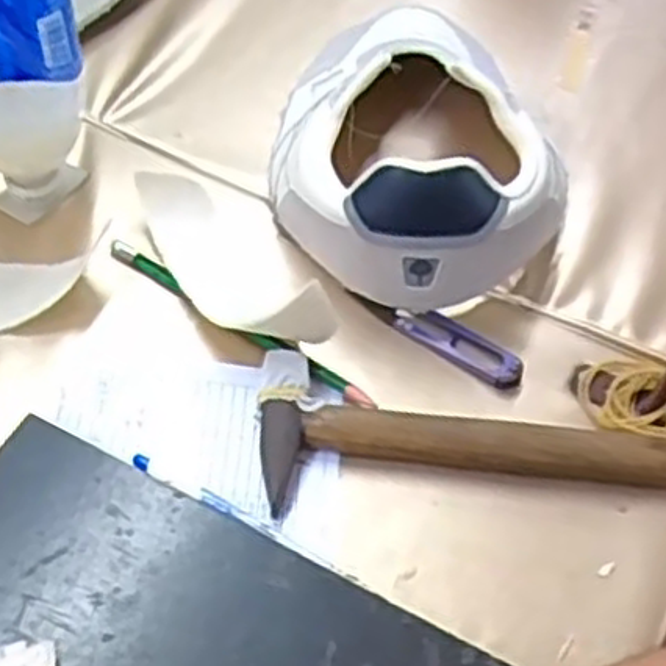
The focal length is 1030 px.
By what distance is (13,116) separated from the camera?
0.51 metres

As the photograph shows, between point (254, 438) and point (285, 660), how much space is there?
0.12 m

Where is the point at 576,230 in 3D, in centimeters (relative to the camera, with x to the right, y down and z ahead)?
(13.5, -5.7, 58.8)

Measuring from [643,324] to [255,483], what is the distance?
0.737 feet

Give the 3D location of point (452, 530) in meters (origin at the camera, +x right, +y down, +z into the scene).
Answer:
(0.055, 0.091, 0.478)

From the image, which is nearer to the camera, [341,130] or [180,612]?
[180,612]

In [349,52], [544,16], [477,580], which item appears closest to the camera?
[477,580]

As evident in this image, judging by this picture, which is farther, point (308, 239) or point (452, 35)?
point (452, 35)

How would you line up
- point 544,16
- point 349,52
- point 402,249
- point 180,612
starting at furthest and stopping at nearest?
point 544,16 → point 349,52 → point 402,249 → point 180,612

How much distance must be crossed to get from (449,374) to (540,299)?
3.07 inches

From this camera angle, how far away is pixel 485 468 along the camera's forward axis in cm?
48.9

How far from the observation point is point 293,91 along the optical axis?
649mm

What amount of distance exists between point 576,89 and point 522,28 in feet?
0.22

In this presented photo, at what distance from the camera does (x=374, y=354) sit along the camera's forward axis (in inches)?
20.93

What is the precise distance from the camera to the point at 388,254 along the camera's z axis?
516 millimetres

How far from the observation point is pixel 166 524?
1.437 ft

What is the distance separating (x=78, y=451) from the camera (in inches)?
18.00

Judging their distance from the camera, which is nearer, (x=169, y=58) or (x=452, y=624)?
(x=452, y=624)

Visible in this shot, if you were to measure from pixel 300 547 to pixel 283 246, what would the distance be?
18.5 centimetres

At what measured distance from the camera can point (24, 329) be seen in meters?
0.52

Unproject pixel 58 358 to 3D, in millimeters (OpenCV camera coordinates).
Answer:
(-138, 13, 512)

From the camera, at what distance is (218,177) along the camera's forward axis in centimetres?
60.9

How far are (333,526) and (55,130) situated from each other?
0.814 feet
